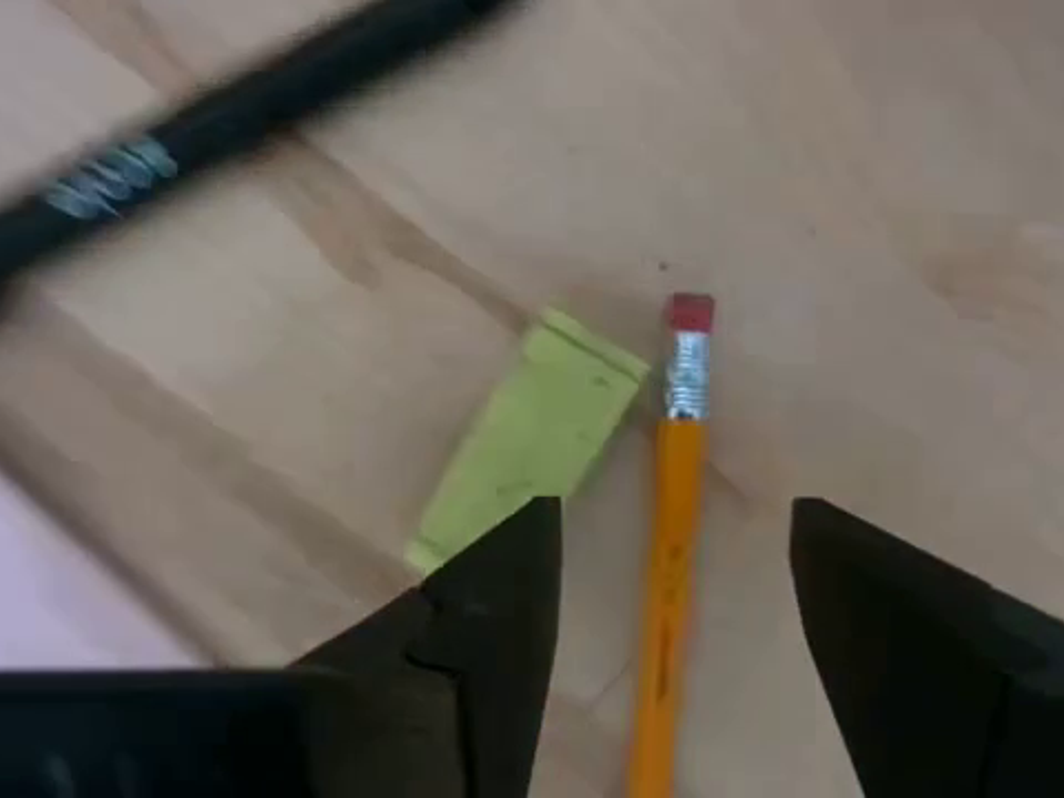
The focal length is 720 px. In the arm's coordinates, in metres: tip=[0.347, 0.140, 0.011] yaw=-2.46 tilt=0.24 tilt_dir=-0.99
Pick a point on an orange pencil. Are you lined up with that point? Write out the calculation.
Orange pencil: at (668, 544)
Where the gripper would land: (667, 502)
Gap right in the image ≈ 0.000 m
Gap up in the image ≈ -0.008 m
Image right, in the arm's axes = (cos(yaw), sin(yaw)) = (cos(-2.46), sin(-2.46)) = (-0.777, -0.630)
Image up, in the arm's axes = (-sin(yaw), cos(yaw)) = (0.630, -0.777)
Move = gap right × image right + gap up × image up = 0.000 × (-0.777, -0.630) + (-0.008) × (0.630, -0.777) = (-0.005, 0.006) m
Target = tip + move = (0.347, 0.140) + (-0.005, 0.006) = (0.342, 0.146) m
Distance to move = √((-0.005)² + 0.006²) = 0.008 m
Lined up (within 0.02 m)? 0.008 < 0.02, so yes
